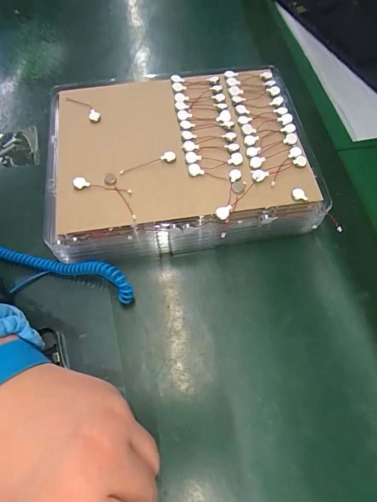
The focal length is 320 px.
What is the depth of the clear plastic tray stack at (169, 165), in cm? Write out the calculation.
Endpoints: (43, 220), (328, 190)
Real size ≈ 24.7 cm
Apparent size = √((328 - 43)² + (220 - 190)²) = 287 px
Distance = focal length × real size / apparent size = 320 × 24.7 / 287 = 27.5 cm
